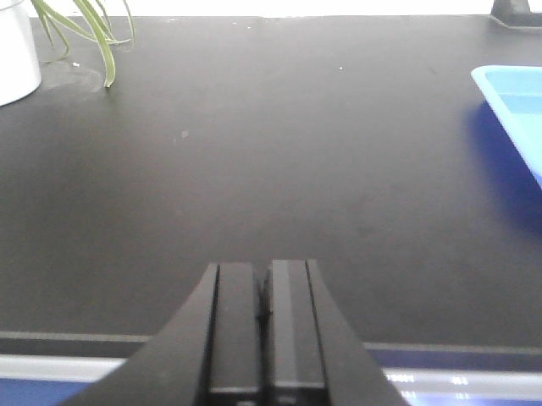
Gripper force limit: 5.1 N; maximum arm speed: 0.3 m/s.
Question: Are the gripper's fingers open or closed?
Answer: They look closed or very nearly closed.

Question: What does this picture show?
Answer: A gripper's dark fingers reach over a dark tabletop, with part of a white pot holding a plant on the left and part of a light blue object on the right.

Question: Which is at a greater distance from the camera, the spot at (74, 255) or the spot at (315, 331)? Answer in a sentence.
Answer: The spot at (74, 255), it's more distant.

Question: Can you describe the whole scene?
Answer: The view looks across a mostly bare, dark table surface with a few small specks on it. Long green leaves hang from a white pot at the upper left, and a light blue object with a raised rim is partly in view on the right. Dark gripper fingers come in from the bottom of the picture.

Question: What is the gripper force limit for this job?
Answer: 5.1 N

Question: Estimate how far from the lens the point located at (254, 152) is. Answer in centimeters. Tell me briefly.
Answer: About 42.4 cm from the camera.

